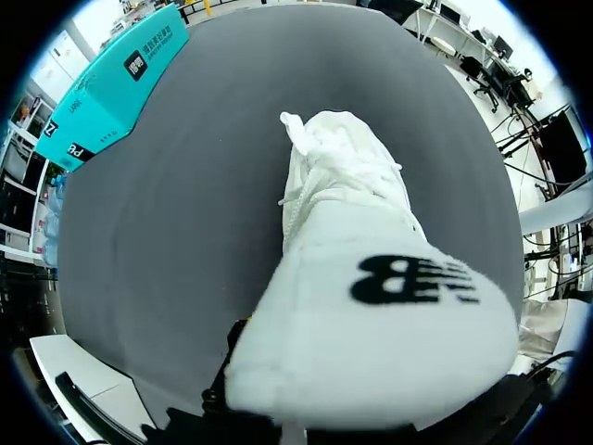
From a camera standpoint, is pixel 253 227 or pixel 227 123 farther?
pixel 227 123

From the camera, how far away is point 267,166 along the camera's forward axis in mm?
192

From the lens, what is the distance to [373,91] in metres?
0.214

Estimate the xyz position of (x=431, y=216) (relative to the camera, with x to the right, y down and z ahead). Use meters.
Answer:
(0.150, -0.012, 0.177)

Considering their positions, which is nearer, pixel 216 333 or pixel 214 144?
pixel 216 333

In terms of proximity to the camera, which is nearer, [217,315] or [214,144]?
[217,315]

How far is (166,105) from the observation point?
0.223 m

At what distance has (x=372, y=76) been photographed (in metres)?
0.222

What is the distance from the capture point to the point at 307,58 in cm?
23.2

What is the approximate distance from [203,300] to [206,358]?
6.6 centimetres

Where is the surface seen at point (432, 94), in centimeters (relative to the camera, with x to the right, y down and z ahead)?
(24.1, -23.4, 21.8)

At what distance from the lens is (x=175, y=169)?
19.6cm

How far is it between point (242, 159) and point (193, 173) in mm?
60

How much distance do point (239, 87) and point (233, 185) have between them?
161mm

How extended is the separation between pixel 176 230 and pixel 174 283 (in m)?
0.056

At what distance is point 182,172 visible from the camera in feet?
0.637

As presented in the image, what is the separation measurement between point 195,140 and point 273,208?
0.139 m

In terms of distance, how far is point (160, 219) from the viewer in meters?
0.184

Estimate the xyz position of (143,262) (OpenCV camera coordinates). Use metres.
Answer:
(-0.177, 0.041, 0.175)

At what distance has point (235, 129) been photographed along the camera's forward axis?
203 mm

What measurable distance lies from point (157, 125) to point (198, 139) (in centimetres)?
10.5
